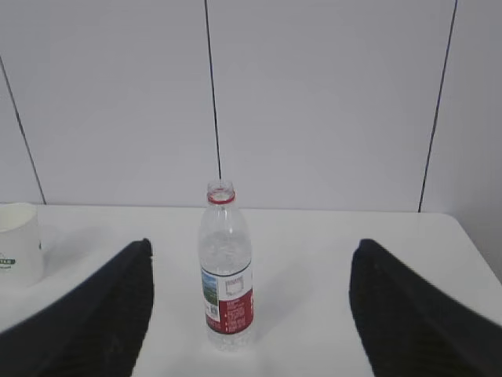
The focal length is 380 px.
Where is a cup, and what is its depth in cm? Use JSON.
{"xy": [18, 243], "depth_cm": 57.8}
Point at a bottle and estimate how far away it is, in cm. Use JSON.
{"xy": [226, 267], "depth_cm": 43.9}
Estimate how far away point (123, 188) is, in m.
0.81
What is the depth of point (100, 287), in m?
0.09
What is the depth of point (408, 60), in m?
0.65
